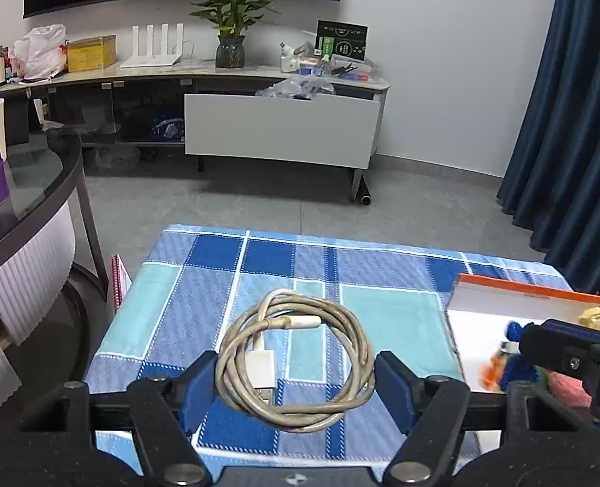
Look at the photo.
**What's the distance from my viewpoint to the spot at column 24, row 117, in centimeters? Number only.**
48.4

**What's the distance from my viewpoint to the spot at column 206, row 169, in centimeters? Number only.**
131.4

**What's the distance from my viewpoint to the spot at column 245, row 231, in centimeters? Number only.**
42.6

